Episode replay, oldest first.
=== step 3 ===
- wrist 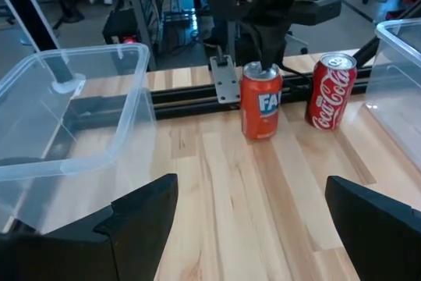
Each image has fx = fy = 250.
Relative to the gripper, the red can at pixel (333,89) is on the right.
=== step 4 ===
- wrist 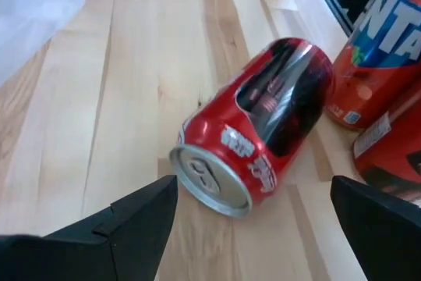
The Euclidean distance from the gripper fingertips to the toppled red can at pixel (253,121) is 3.6cm.
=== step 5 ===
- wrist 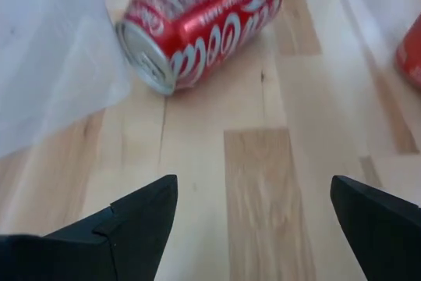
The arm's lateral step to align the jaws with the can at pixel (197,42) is 3.1cm to the left.
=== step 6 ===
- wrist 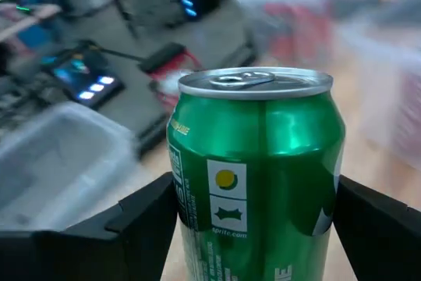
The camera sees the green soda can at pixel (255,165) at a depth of 6.9cm.
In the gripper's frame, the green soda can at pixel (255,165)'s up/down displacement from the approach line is 2.6cm up.
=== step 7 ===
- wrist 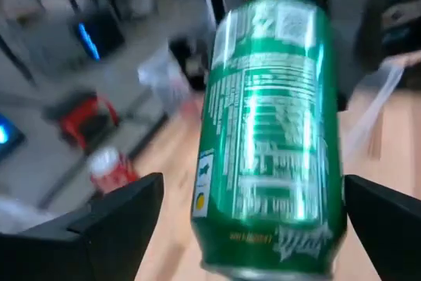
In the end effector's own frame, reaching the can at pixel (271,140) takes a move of 0.4cm to the right, 2.5cm up and 1.2cm back.
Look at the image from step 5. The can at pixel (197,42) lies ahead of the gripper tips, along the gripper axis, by 7.4cm.
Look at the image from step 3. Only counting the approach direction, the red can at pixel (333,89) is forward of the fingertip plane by 30.3cm.
